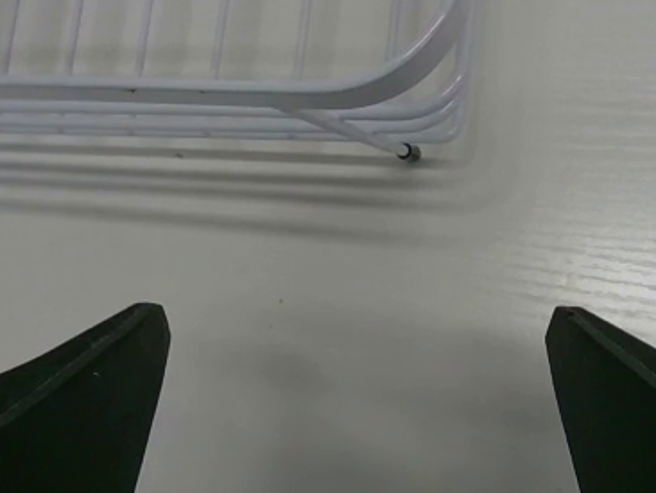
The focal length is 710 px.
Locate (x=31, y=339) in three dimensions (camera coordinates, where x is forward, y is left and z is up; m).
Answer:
(0.266, 0.109, -0.034)

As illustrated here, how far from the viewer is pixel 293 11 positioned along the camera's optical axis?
0.819 ft

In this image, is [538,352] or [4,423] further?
[538,352]

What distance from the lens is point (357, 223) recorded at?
0.230 metres

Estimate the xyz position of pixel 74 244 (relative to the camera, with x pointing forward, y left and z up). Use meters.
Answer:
(0.266, 0.094, 0.001)

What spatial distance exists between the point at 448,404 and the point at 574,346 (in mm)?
86

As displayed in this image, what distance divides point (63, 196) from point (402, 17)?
0.143 meters

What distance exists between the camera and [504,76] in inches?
8.64

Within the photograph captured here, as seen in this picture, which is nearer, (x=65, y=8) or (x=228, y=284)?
(x=228, y=284)

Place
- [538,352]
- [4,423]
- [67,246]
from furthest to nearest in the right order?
[67,246] → [538,352] → [4,423]

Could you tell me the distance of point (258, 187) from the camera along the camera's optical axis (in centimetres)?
24.3

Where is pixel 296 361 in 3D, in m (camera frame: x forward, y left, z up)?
(0.230, 0.010, -0.037)

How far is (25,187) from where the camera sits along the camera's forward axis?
10.96 inches

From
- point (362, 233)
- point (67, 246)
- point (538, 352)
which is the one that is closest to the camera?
point (538, 352)

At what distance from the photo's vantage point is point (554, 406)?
0.201m

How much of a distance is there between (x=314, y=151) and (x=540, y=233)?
8.0cm

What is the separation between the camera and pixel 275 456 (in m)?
0.228

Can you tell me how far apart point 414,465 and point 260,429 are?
0.051m

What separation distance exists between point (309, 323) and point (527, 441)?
0.076m

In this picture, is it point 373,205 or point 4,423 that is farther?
point 373,205

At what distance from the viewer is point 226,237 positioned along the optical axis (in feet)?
0.804

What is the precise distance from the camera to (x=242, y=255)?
242 millimetres

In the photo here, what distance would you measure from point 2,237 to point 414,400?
0.172m
